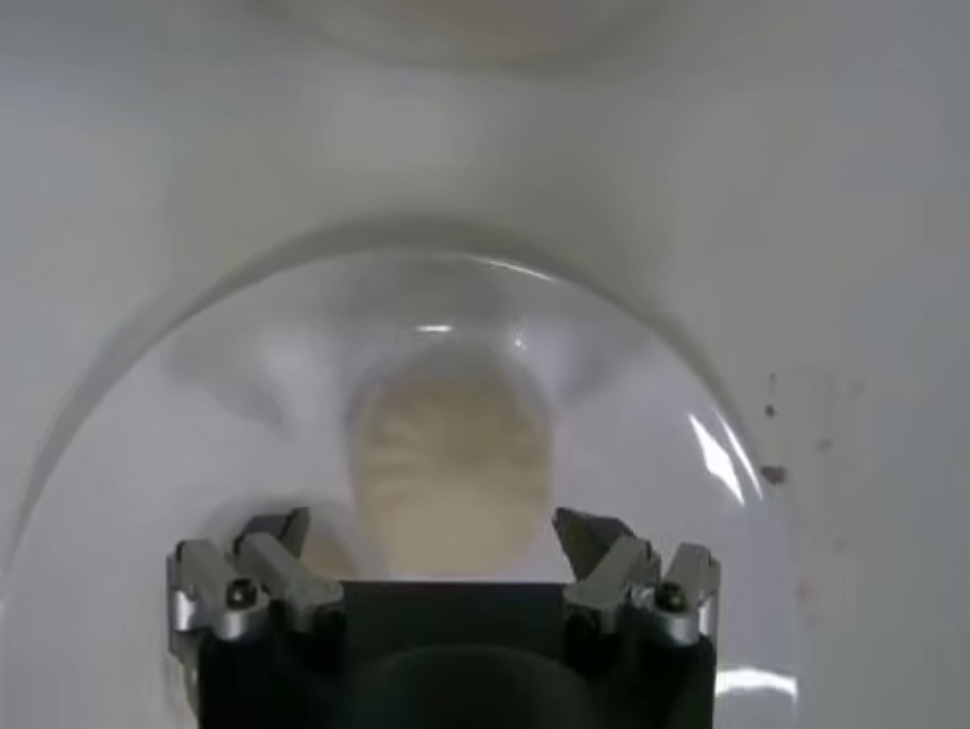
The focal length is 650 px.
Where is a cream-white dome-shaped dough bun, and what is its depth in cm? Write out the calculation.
Location: (452, 466)
Edge pixels: (353, 468), (547, 468)
Size in the image = 547 - 353 = 194 px
True size ≈ 8.3 cm
Distance = focal length * true size / size in the image = 650 * 8.3 / 194 = 27.8 cm
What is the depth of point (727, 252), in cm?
30.2
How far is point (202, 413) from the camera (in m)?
0.25
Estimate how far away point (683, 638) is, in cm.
14.2
